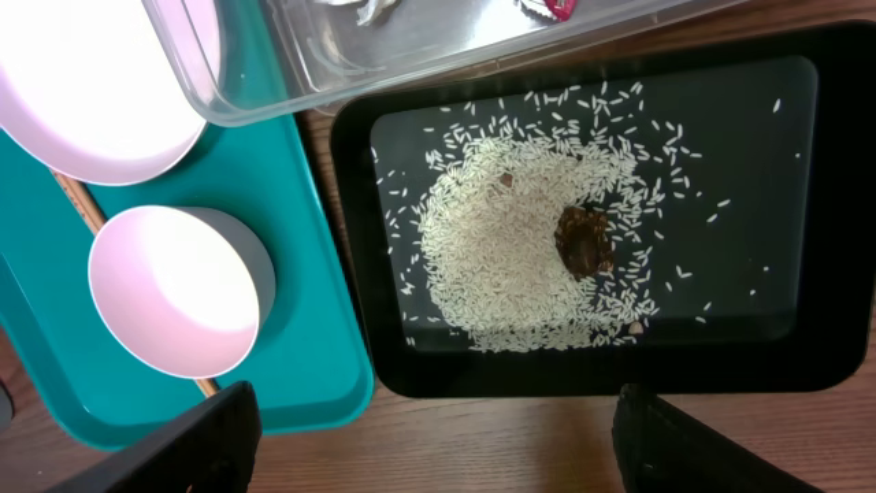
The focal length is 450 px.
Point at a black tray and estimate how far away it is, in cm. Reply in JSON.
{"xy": [801, 360], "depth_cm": 25.7}
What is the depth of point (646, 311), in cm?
28.2
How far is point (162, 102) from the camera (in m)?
0.29
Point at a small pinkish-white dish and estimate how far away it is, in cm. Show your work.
Pixel: (181, 267)
Edge pixels: (91, 287), (272, 297)
Size in the image = √((272 - 91)² + (297 - 287)²) = 181 px
Actual size ≈ 11.7 cm
Distance = focal length · actual size / size in the image = 450 · 11.7 / 181 = 29.1 cm
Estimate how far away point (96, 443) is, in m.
0.38
